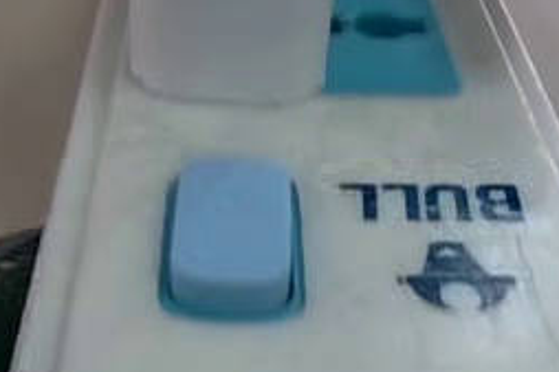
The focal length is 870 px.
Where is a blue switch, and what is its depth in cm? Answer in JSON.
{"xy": [234, 241], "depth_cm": 8.0}
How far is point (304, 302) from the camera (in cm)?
7.9
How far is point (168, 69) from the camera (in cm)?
10.1
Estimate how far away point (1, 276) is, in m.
0.08
